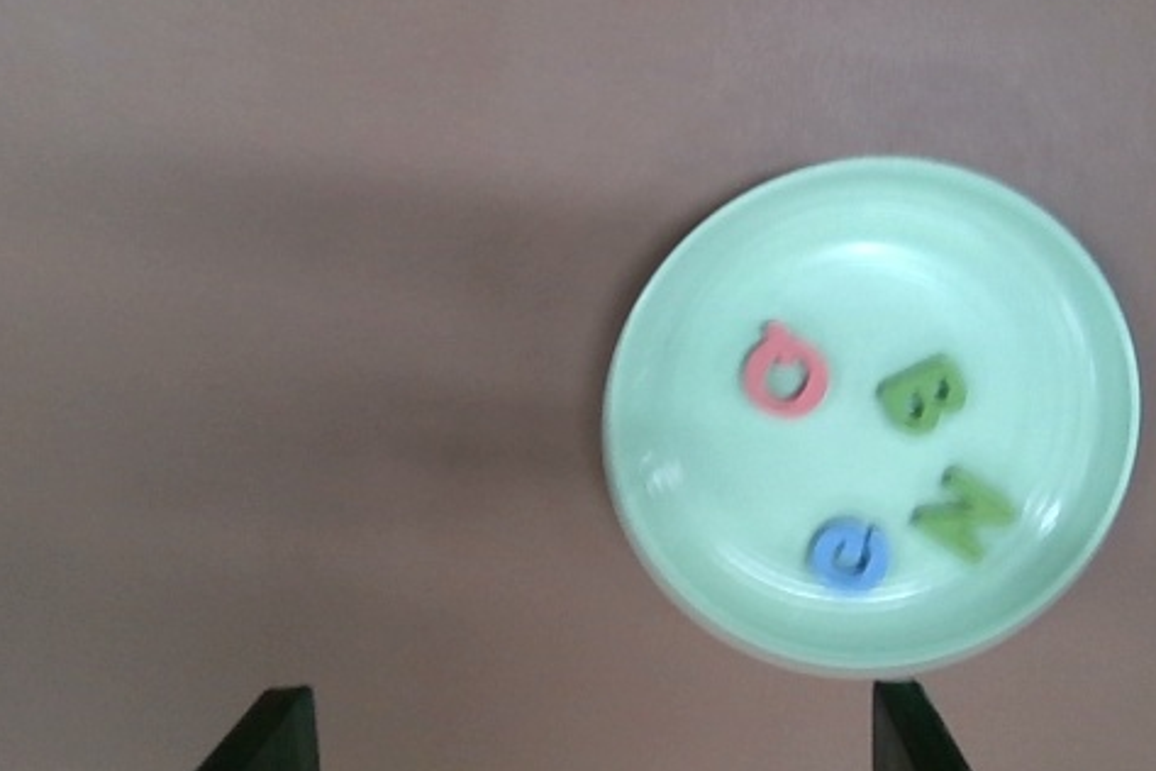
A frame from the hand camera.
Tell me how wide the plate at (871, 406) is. ~20.2 cm
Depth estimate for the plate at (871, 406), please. ~37.5 cm
